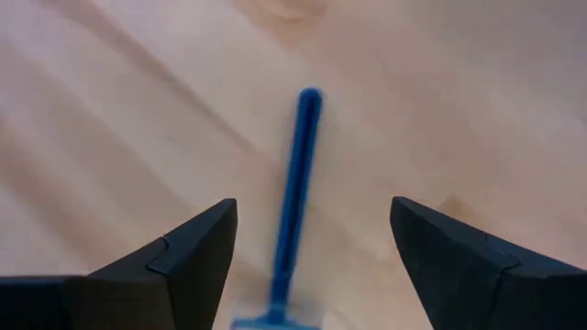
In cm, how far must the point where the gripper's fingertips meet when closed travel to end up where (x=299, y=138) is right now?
3.9

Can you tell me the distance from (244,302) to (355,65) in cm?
12.5

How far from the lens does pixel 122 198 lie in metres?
0.159

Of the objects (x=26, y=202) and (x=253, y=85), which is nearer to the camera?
(x=253, y=85)

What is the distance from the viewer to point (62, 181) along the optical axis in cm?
16.6

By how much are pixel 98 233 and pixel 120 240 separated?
0.014 metres

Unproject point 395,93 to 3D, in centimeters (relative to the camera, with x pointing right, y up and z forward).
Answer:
(4.2, 3.0, 12.2)

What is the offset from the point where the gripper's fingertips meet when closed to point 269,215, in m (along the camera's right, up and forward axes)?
(-0.022, -0.005, 0.032)

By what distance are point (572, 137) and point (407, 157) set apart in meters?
0.059

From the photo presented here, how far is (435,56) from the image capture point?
0.385 ft

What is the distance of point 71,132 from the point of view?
160mm

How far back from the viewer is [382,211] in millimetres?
130

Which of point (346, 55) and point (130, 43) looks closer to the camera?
point (346, 55)

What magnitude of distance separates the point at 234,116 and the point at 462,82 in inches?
3.82

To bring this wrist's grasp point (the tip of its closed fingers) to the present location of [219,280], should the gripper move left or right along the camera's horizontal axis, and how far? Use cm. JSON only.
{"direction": "left", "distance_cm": 3.2}

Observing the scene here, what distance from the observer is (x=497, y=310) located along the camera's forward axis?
60 mm

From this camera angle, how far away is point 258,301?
14.9cm

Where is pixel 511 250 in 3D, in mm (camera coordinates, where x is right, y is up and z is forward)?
(49, -19, 67)

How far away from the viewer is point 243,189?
5.62 inches

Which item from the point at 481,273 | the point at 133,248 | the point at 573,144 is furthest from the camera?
the point at 133,248

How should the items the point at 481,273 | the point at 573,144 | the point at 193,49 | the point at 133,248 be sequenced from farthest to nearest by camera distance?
the point at 133,248 > the point at 193,49 > the point at 573,144 > the point at 481,273

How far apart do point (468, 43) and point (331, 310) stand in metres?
0.129

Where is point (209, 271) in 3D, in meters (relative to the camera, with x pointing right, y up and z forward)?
(-0.022, -0.028, 0.080)

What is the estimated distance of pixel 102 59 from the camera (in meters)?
0.150

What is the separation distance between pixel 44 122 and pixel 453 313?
20.8 cm

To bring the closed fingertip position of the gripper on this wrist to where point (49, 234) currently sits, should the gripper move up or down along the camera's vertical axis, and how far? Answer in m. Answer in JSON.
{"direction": "down", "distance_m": 0.021}

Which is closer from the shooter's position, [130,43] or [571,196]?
[571,196]
